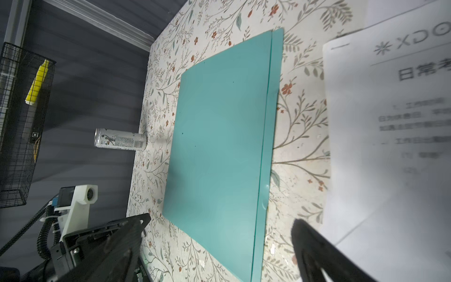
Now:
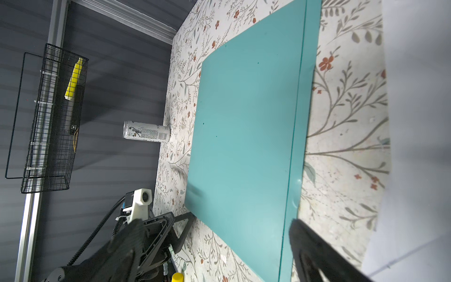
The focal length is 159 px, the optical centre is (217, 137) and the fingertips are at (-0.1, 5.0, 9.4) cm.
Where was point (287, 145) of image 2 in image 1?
[257, 155]
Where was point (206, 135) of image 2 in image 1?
[185, 144]
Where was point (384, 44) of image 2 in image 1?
[325, 79]
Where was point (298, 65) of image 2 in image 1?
[266, 88]
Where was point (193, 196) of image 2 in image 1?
[171, 204]
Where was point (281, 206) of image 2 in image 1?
[253, 209]
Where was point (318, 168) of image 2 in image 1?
[281, 175]
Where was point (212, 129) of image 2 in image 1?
[191, 139]
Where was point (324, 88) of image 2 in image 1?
[285, 108]
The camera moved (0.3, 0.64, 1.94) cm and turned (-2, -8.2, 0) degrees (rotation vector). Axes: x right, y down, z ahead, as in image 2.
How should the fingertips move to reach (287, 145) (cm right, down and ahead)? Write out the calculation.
In image 1: (257, 155)
Lens distortion: small
Without the rotation = (257, 155) rotated by (2, 8.2, 0) degrees = (282, 150)
Parallax in x = 282 − 287 = -5 px, too small to triangulate
Depth by eye ≈ 17.7 cm
Right of the camera = (x − centre x) × depth / focal length = (287 − 217) × 17.7 / 159 = 7.8 cm
Down from the camera = (y − centre y) × depth / focal length = (145 − 137) × 17.7 / 159 = 0.9 cm
Offset = (right, down, depth) − fingertips = (7.8, 0.9, 17.7) − (-0.1, 5.0, 9.4) = (7.9, -4.1, 8.3) cm
If I closed now, would that point be between the fingertips? no
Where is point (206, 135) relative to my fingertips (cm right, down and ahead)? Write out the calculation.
In image 1: (185, 144)
Lens distortion: small
Without the rotation = (185, 144) rotated by (2, 8.2, 0) degrees = (208, 138)
Parallax in y = 138 − 135 = 3 px, too small to triangulate
Depth by eye ≈ 32.2 cm
Right of the camera = (x − centre x) × depth / focal length = (206 − 217) × 32.2 / 159 = -2.2 cm
Down from the camera = (y − centre y) × depth / focal length = (135 − 137) × 32.2 / 159 = -0.4 cm
Offset = (right, down, depth) − fingertips = (-2.2, -0.4, 32.2) − (-0.1, 5.0, 9.4) = (-2.1, -5.4, 22.8) cm
If I closed now, would that point be between the fingertips? no
